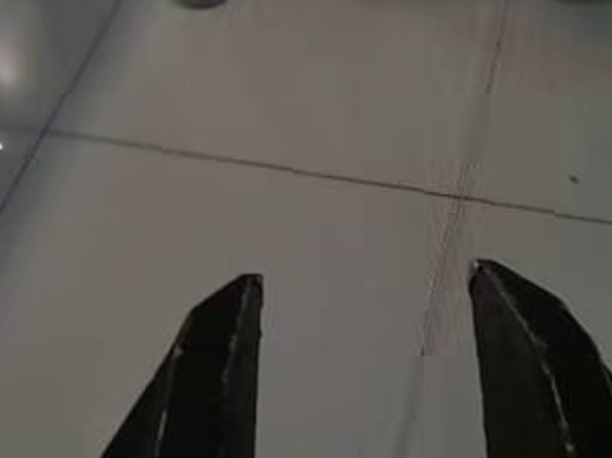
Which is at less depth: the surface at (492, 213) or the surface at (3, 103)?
the surface at (492, 213)
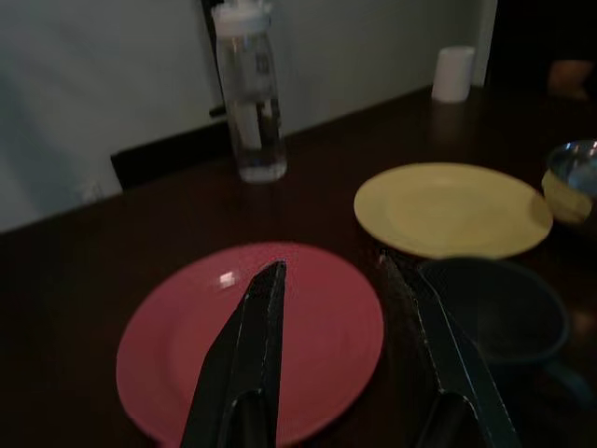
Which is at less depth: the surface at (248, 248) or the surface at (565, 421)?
the surface at (565, 421)
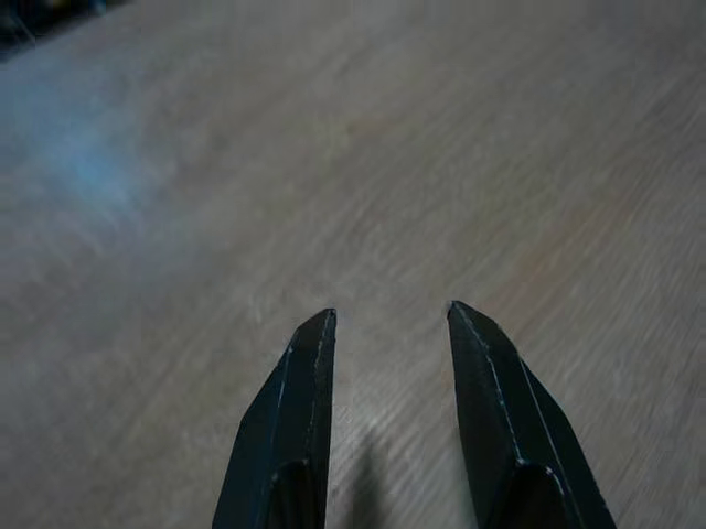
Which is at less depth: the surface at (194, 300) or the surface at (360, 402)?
the surface at (360, 402)
